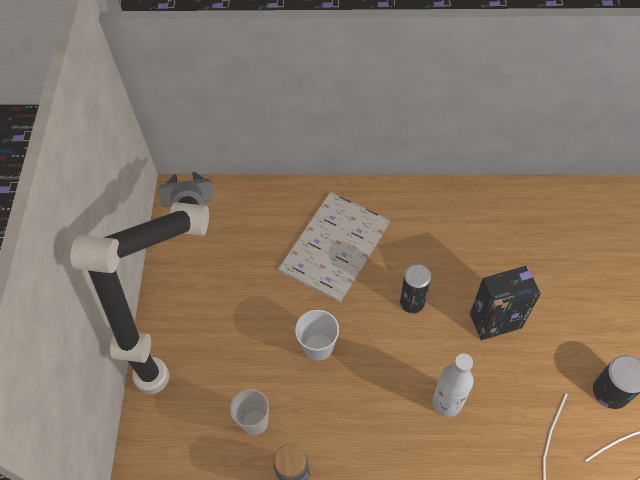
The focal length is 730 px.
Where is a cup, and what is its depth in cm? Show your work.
Location: (250, 411)
Endpoints: (249, 389), (249, 433)
Span in pixels = 433 - 389 = 44 px
Real span: about 8.1 cm
Depth = focal length * real span / span in pixels = 730 * 8.1 / 44 = 134.4 cm
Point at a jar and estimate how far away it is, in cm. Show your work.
Location: (291, 463)
Endpoints: (273, 462), (307, 462)
Span in pixels = 307 - 273 = 34 px
Real span: about 6.1 cm
Depth = focal length * real span / span in pixels = 730 * 6.1 / 34 = 131.0 cm
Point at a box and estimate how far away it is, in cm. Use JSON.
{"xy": [504, 302], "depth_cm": 138.1}
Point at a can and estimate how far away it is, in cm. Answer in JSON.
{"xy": [618, 382], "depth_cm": 136.3}
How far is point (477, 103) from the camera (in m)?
1.511
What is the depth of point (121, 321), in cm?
125.4
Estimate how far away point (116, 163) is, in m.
1.439
